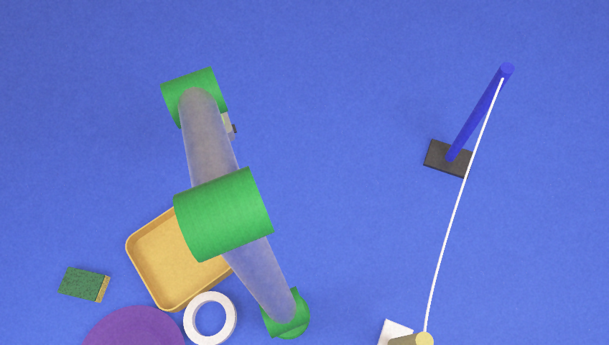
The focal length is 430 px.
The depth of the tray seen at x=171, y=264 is 39.6 in.
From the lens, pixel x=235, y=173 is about 16.9 in away.
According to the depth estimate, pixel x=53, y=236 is 41.3 in from the camera.
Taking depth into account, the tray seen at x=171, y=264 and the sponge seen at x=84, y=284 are 7.7 in apart.
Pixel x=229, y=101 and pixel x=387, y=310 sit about 26.8 in from each other.
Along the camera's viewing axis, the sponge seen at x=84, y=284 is 38.0 in out.
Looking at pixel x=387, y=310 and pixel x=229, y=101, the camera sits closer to pixel x=387, y=310.
